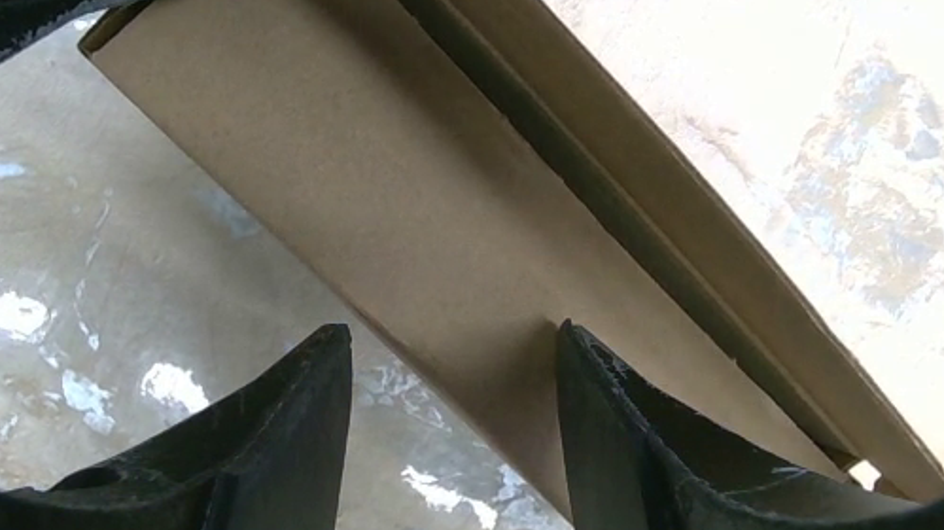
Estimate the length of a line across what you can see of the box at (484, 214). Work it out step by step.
Actual size ≈ 6.4 cm
Endpoints: (372, 327), (616, 83)
Apparent size = sqrt((616 - 372)^2 + (327 - 83)^2) = 345 px
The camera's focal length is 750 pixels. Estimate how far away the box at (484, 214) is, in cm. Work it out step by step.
Distance from the camera = focal length * actual size / apparent size = 750 * 6.4 / 345 = 13.9 cm
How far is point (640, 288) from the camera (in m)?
0.154
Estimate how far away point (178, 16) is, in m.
0.133
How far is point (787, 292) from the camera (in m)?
0.126
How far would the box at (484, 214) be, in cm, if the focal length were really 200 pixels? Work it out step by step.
Distance from the camera = focal length * actual size / apparent size = 200 * 6.4 / 345 = 3.7 cm
